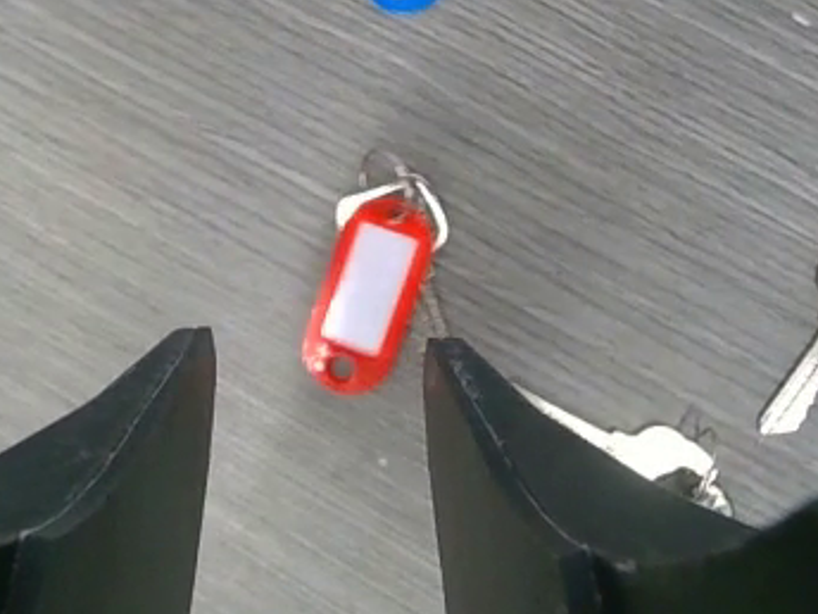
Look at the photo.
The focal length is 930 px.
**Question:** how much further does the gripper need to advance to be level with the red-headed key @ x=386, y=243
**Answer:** In the gripper's forward direction, the gap from the tips to the red-headed key @ x=386, y=243 measures 5.9 centimeters.

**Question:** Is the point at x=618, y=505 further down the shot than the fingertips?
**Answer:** Yes.

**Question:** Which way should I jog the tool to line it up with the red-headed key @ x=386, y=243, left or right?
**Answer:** The red-headed key @ x=386, y=243 is positioned to the gripper's right.

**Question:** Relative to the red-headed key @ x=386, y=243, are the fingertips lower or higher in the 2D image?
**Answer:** The fingertips are lower in the 2D image.

